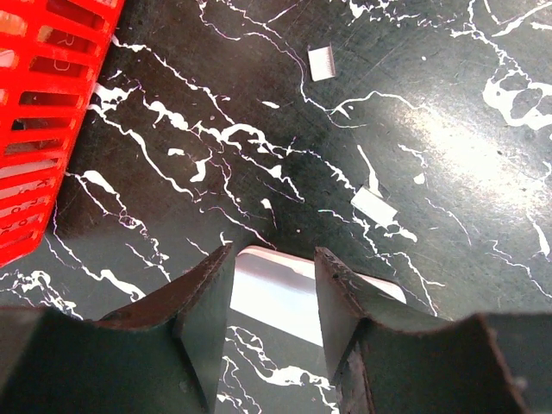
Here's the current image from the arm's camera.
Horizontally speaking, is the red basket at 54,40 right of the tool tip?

no

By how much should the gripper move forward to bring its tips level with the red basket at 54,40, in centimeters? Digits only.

8.9

